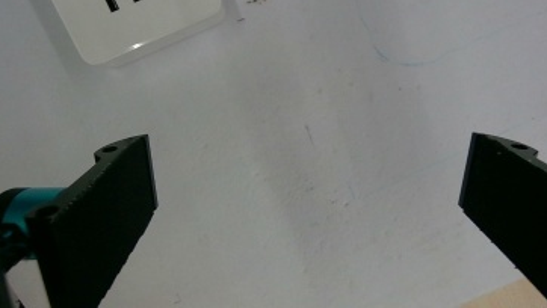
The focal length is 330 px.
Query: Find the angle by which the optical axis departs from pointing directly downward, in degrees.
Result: 14
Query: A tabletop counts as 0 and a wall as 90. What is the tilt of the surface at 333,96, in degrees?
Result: 0
